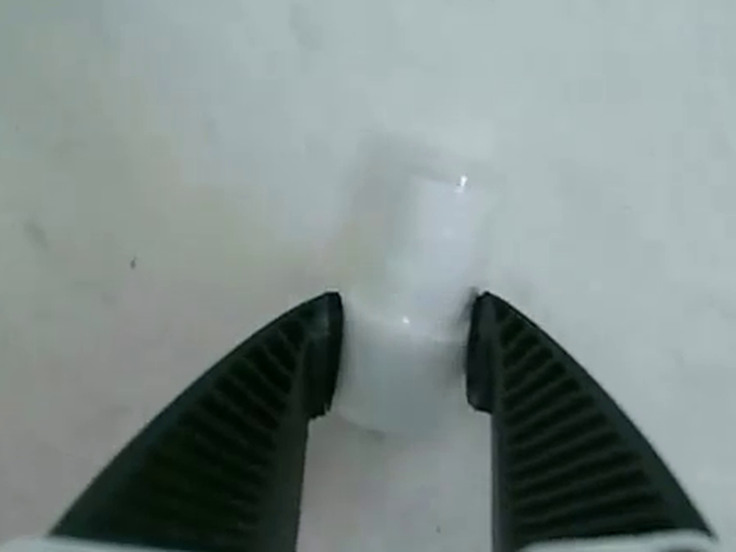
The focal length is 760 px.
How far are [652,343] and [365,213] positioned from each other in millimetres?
55

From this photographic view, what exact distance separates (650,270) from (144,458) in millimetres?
83

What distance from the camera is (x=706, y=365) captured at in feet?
0.42

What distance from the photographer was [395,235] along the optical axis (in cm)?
13.2

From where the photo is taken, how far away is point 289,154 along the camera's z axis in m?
0.14

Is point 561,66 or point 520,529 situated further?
point 561,66

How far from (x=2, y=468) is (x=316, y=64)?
0.11 meters

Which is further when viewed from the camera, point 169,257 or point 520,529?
point 169,257

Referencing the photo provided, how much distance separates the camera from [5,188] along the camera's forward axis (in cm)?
15.3

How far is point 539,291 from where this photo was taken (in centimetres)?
13.0

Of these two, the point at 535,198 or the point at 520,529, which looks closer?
the point at 520,529

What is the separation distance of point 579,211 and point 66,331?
0.10m

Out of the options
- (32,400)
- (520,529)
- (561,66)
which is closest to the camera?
(520,529)

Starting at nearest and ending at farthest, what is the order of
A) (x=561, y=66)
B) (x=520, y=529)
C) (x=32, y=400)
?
(x=520, y=529) < (x=561, y=66) < (x=32, y=400)

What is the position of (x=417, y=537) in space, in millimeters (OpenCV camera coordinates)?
(10, 51, 151)

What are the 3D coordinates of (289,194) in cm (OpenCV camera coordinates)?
(-1.4, -1.5, 13.8)

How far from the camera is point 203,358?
5.97 inches

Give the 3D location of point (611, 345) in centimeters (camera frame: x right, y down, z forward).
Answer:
(4.2, 1.2, 13.0)

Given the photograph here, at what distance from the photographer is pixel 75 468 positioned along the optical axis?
0.546 ft

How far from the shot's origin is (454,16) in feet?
0.40

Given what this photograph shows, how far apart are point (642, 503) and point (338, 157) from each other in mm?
75

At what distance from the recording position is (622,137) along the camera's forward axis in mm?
120

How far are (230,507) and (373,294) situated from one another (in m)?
0.05
